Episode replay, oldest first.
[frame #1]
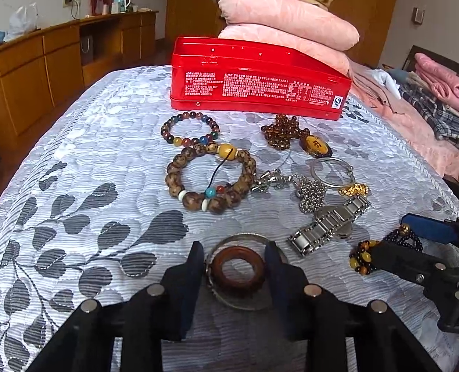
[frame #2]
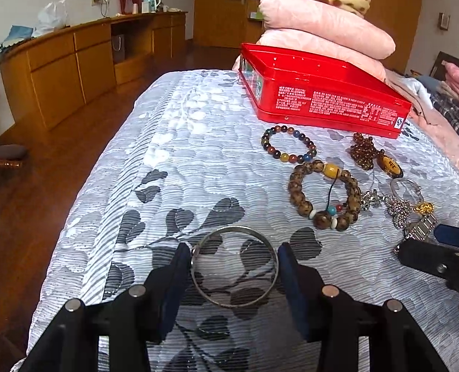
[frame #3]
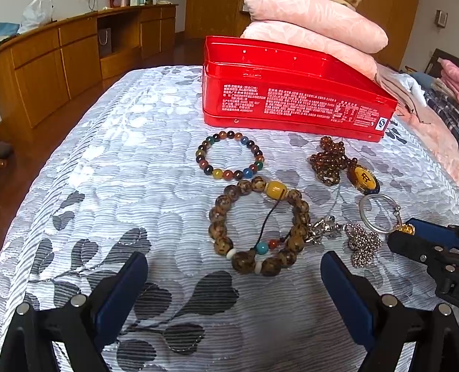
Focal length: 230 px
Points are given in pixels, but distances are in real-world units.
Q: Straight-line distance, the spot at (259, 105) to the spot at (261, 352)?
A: 8.3 inches
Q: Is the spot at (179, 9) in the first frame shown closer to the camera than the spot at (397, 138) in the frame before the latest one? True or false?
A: false
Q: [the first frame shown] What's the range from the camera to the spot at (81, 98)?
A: 11.1 inches
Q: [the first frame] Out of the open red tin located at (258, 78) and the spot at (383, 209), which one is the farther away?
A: the open red tin located at (258, 78)
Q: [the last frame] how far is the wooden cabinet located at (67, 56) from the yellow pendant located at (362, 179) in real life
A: 68.1 inches
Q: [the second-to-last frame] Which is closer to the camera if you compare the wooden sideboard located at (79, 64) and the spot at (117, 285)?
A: the spot at (117, 285)
